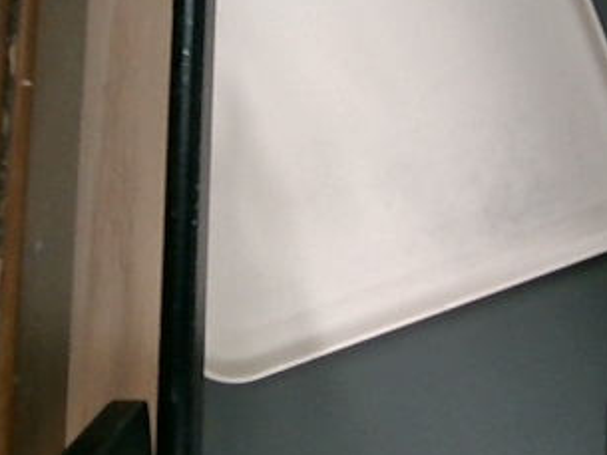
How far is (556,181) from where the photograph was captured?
0.411 m

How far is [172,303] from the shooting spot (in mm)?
155

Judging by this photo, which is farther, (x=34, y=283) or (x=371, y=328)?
(x=371, y=328)

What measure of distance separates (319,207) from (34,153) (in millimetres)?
276

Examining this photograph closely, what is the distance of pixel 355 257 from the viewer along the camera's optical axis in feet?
1.392

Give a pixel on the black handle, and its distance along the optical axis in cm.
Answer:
[182, 209], 15.7 cm

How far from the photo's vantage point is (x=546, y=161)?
0.411m

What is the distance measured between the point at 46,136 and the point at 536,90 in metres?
0.313

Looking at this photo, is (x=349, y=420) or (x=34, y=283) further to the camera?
(x=349, y=420)

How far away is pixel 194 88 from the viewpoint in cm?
15.8

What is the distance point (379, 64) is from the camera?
0.423m

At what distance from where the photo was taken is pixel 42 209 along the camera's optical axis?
16.2 cm

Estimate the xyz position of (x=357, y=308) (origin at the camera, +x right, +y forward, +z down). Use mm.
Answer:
(30, 424, 44)

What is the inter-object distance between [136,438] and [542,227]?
0.315 metres

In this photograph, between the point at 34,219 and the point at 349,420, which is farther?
the point at 349,420

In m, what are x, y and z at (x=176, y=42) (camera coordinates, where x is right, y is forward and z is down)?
(-0.026, 0.159, -0.038)

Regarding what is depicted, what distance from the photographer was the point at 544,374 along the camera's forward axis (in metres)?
0.412

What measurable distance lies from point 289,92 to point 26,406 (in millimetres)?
296
